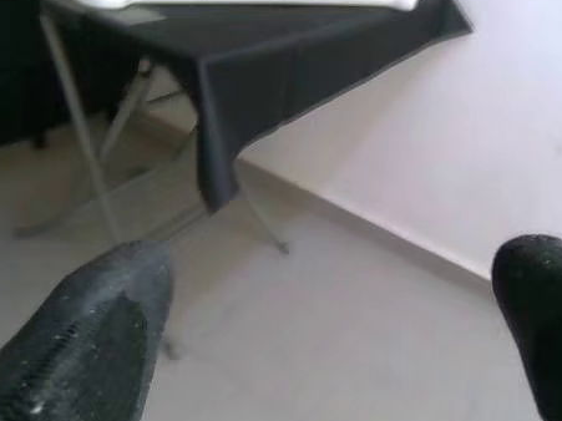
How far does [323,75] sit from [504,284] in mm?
608

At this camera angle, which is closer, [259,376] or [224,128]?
[224,128]

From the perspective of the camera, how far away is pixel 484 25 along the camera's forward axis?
1013 millimetres

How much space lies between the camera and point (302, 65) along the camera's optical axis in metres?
0.60

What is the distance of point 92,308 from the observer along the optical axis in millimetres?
70

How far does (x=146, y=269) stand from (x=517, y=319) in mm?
66

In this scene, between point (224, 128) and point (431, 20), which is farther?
point (431, 20)

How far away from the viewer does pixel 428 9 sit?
886 millimetres

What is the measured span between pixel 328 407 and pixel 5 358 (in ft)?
3.01

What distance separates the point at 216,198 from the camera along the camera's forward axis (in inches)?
18.09

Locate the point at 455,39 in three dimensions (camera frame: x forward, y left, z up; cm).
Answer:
(105.9, -36.8, 36.2)

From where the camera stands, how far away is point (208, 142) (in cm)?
45.9

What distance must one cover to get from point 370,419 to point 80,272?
92.6 centimetres

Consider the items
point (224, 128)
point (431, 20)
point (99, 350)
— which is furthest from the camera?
point (431, 20)

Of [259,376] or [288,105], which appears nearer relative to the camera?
[288,105]

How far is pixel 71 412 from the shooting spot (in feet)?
0.20

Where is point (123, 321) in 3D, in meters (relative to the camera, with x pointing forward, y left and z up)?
(0.076, 0.023, -0.017)

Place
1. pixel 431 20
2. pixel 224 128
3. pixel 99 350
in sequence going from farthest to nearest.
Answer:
pixel 431 20 > pixel 224 128 > pixel 99 350

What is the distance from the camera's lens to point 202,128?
0.46 m

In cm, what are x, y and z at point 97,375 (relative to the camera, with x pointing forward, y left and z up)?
(6.8, 2.5, -2.2)

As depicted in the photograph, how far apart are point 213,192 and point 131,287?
38.4 cm

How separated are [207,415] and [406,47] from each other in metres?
0.72

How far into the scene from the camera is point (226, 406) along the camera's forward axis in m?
0.87
